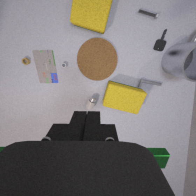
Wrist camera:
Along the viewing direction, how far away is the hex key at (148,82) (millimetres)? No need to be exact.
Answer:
281
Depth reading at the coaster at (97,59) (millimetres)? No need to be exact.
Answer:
268
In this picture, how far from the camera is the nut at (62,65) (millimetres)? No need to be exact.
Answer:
278
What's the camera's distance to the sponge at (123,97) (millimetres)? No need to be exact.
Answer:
270
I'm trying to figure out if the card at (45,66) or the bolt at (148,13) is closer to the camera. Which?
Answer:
bolt
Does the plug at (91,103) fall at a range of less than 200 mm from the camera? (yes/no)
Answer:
No.
